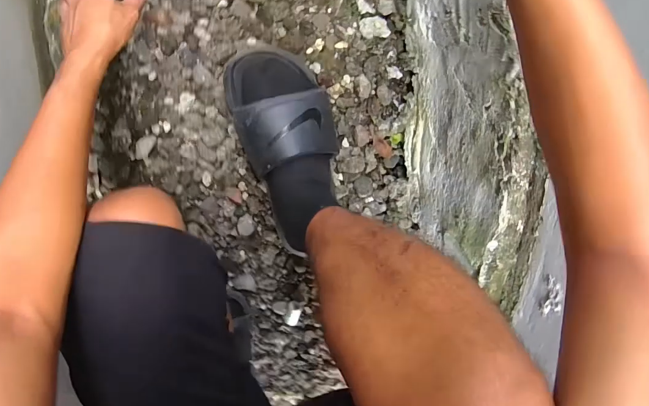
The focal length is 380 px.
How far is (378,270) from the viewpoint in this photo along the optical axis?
0.27 m

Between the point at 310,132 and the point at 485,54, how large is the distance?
8.60 inches

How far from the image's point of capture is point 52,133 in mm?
219

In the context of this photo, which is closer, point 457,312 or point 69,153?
point 457,312

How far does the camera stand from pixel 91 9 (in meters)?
0.27

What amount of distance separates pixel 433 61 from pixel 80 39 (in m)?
0.40

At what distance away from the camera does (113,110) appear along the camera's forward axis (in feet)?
1.37

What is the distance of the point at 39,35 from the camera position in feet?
1.06

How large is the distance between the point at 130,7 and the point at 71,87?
11.6cm

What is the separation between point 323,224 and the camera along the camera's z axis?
0.37 metres

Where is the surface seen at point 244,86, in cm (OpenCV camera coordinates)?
(-9.1, -14.1, 43.2)

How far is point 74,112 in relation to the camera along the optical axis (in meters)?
0.24

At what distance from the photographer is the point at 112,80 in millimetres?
407

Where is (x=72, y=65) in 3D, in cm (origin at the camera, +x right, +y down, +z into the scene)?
(-19.9, -12.0, 24.4)

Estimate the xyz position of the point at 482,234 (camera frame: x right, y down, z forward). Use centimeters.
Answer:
(18.4, 3.2, 40.5)

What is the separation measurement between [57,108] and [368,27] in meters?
0.37

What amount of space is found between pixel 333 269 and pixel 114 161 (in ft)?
1.10

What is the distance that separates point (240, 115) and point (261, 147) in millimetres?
45

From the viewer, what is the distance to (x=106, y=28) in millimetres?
266
